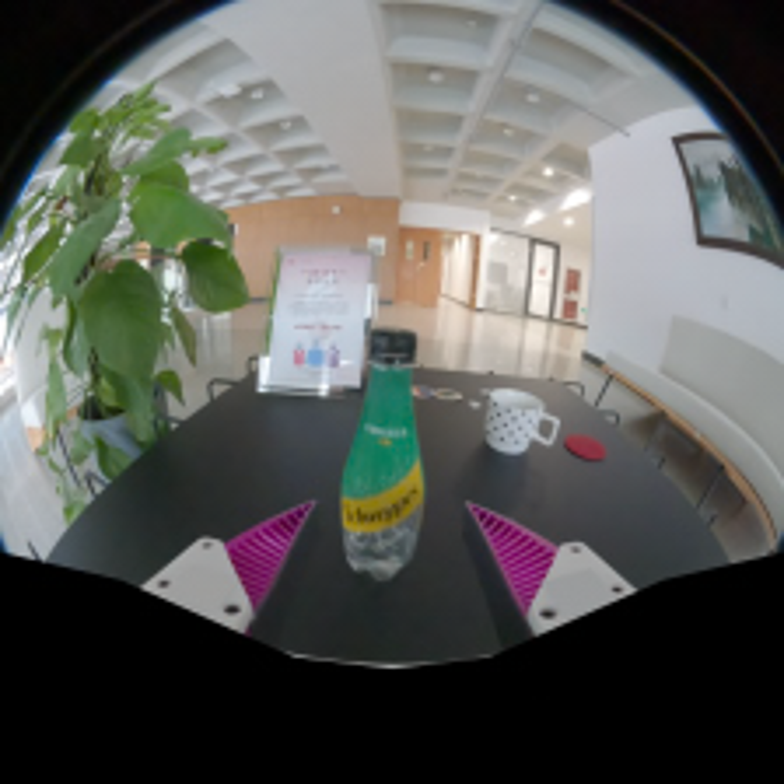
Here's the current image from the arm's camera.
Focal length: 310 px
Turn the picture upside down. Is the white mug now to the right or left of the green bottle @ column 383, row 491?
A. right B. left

B.

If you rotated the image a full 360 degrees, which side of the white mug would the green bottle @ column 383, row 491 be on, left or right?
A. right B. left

B.

